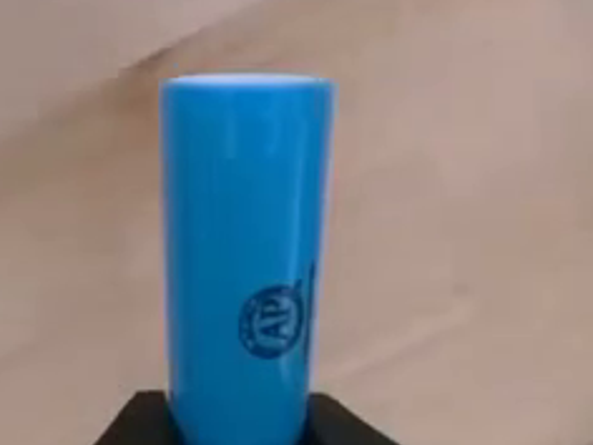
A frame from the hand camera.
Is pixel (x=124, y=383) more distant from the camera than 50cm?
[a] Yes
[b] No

[b] No

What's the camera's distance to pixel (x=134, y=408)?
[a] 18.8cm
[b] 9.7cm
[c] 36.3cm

[b] 9.7cm

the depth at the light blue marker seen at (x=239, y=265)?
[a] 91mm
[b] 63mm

[a] 91mm

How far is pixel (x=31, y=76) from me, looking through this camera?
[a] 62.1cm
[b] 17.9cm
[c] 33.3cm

[b] 17.9cm

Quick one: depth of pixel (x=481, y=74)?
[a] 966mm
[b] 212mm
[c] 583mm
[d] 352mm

[b] 212mm

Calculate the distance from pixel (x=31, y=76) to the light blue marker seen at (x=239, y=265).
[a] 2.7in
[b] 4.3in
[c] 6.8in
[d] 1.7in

[b] 4.3in

